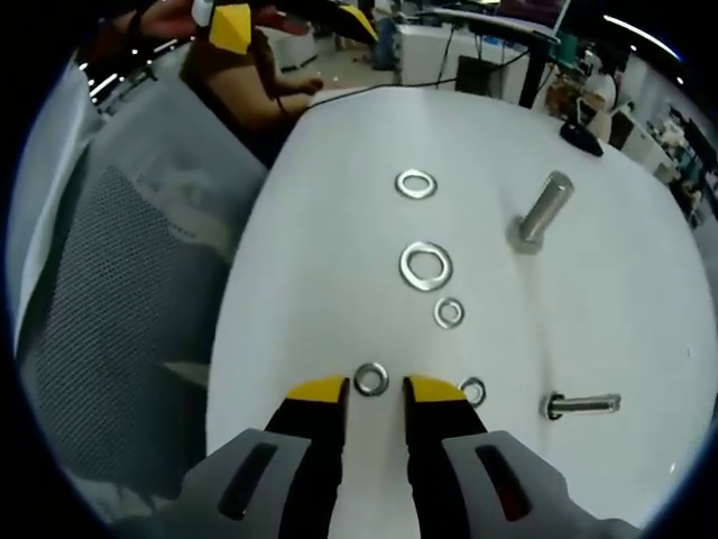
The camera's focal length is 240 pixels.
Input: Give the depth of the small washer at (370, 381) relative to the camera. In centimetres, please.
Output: 12.4
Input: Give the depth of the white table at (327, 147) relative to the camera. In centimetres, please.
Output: 22.9
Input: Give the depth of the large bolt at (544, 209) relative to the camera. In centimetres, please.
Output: 12.0
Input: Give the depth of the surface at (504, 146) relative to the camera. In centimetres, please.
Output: 22.1
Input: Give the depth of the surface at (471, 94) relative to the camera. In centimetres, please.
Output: 30.1
